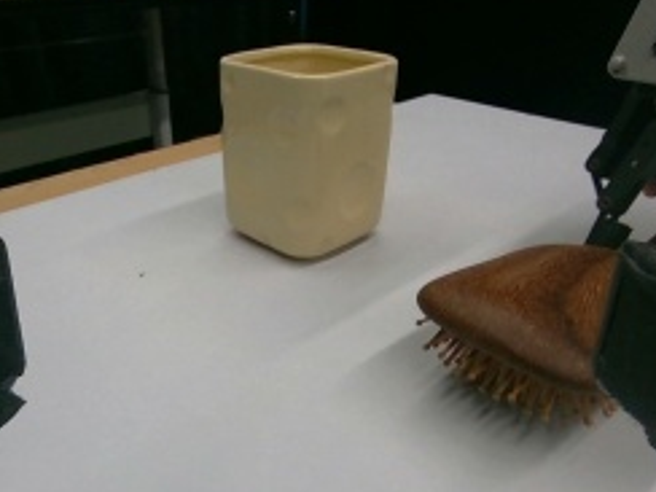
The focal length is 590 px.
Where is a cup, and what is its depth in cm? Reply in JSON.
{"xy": [307, 149], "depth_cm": 31.0}
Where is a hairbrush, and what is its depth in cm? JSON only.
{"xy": [520, 299], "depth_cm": 23.5}
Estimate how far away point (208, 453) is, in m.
0.224
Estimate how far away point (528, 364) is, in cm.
22.3
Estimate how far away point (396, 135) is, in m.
0.575
